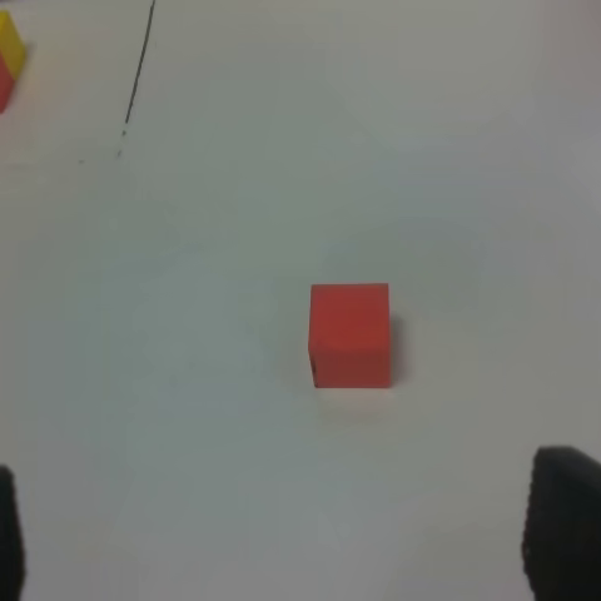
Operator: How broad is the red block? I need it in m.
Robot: 0.040
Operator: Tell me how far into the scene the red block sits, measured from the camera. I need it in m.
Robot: 0.376
